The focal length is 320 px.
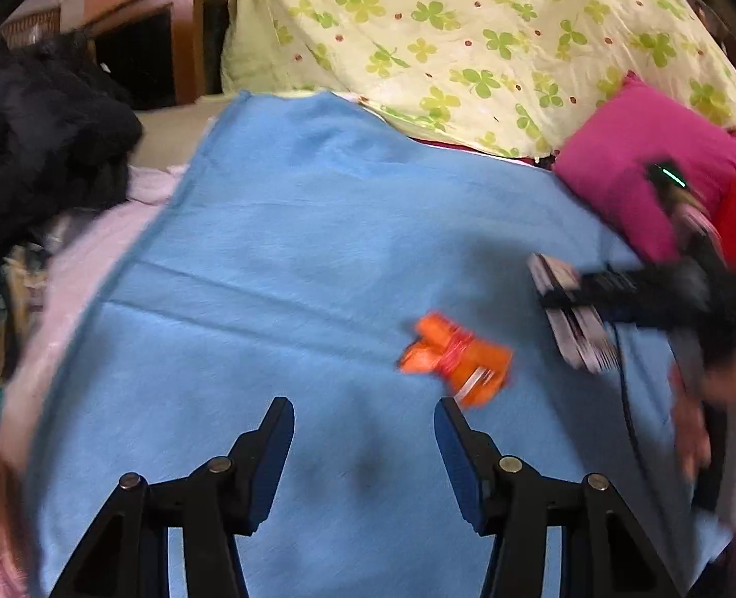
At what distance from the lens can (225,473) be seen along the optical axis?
67 mm

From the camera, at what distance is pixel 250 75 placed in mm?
666

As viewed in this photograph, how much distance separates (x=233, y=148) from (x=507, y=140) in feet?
2.053

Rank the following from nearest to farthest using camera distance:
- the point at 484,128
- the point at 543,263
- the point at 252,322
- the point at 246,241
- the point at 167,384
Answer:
the point at 167,384
the point at 252,322
the point at 543,263
the point at 246,241
the point at 484,128

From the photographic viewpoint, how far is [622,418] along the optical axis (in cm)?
17.8

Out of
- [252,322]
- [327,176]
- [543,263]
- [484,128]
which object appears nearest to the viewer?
[252,322]

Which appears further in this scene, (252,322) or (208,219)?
(208,219)

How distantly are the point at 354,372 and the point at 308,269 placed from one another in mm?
105

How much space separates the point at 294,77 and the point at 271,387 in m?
0.824

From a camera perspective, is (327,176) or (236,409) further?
(327,176)

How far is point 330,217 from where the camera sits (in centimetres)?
32.2

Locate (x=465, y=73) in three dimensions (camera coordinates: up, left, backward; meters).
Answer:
(0.588, -0.252, -0.632)

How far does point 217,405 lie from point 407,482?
0.407 ft

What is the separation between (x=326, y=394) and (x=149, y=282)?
197 mm

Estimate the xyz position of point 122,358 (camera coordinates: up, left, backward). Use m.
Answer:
(-0.042, 0.189, -0.184)

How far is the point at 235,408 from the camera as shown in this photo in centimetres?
17.2

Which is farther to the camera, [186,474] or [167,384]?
[167,384]

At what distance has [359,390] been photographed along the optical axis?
19.0cm

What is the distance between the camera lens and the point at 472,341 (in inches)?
7.92

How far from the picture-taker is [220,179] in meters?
0.372

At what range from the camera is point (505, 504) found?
0.198 ft

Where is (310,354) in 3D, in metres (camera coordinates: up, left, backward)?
(-0.036, 0.038, -0.205)

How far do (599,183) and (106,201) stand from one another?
0.825 meters
